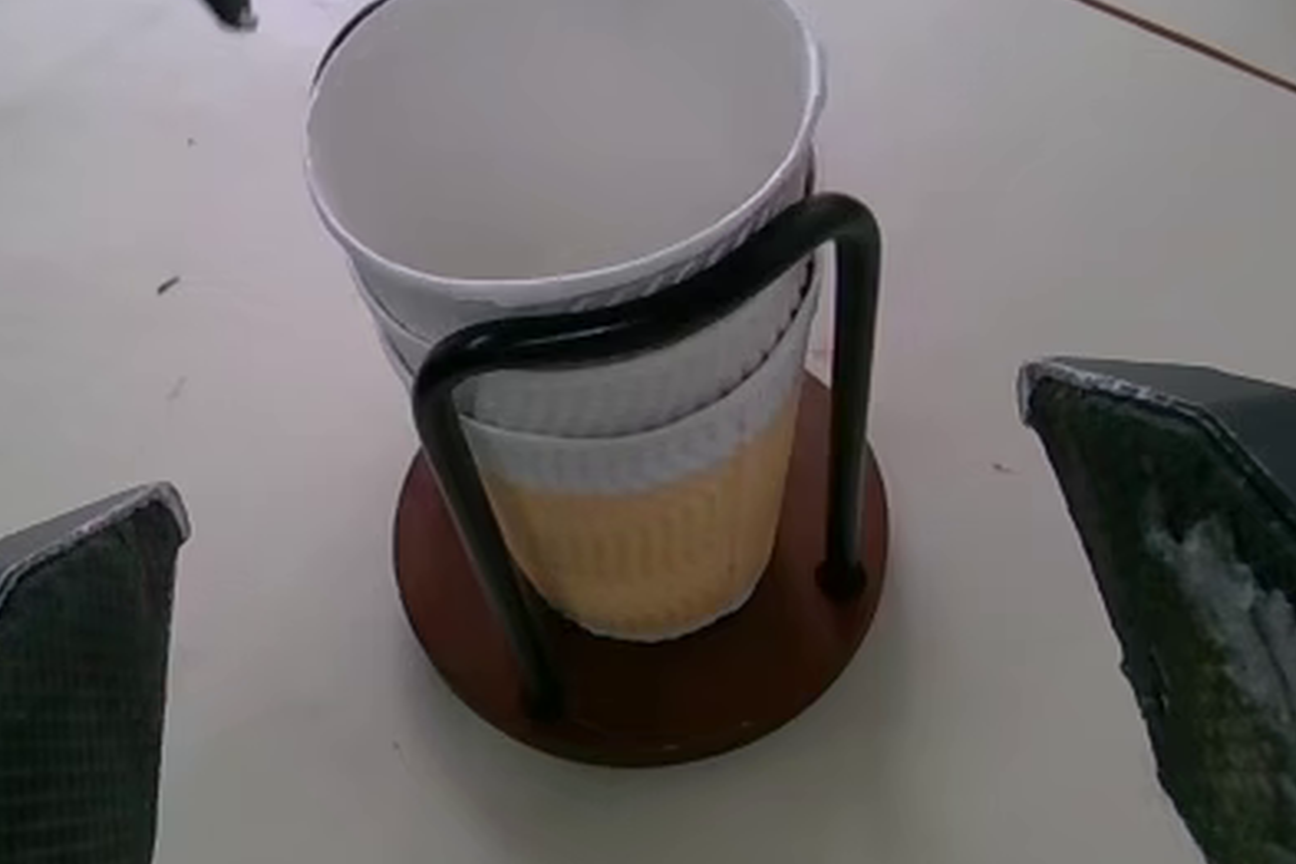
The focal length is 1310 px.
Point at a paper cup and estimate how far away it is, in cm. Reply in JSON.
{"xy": [552, 123], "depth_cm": 19.7}
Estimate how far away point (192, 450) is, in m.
0.303
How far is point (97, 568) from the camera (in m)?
0.088
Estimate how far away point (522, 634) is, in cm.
22.0
